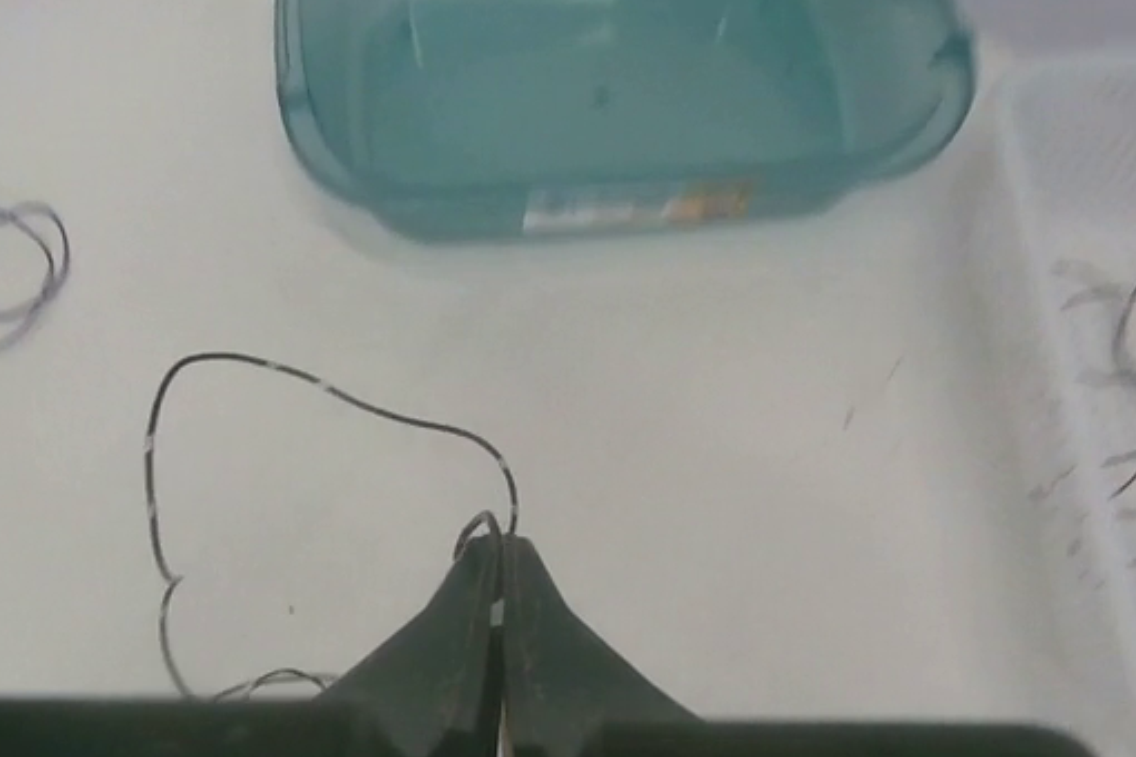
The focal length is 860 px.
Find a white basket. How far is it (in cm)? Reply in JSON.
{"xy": [1101, 188], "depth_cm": 50.7}
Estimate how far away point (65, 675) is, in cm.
44.3
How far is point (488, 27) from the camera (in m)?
0.578
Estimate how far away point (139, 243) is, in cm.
52.3
